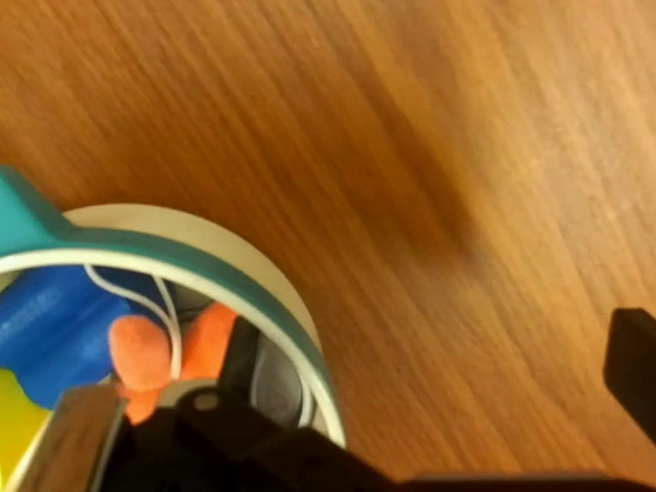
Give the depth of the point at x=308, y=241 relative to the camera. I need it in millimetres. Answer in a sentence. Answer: As far as I can tell, the point at x=308, y=241 is 204 millimeters from the camera.
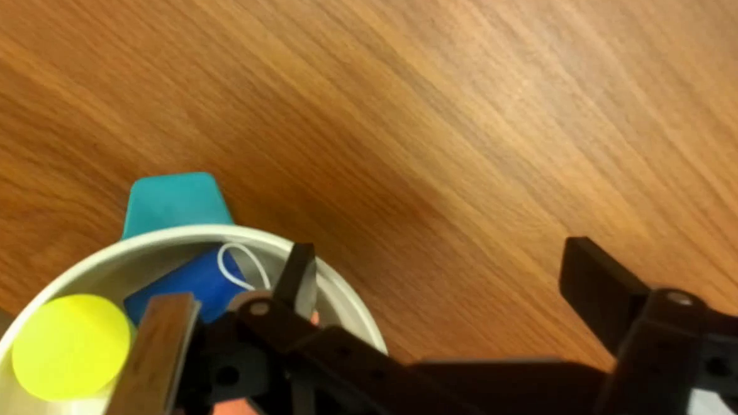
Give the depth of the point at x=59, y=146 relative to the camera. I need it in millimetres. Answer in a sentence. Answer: As far as I can tell, the point at x=59, y=146 is 187 millimeters from the camera.
